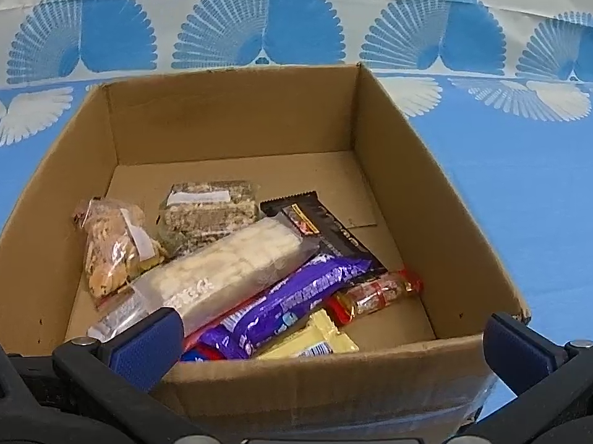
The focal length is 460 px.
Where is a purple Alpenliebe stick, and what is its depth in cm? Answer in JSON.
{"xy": [243, 330], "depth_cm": 27.1}
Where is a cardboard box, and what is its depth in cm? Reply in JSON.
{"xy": [288, 129], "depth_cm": 48.5}
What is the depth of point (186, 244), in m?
0.345
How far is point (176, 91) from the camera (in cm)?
43.6
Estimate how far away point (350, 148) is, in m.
0.509
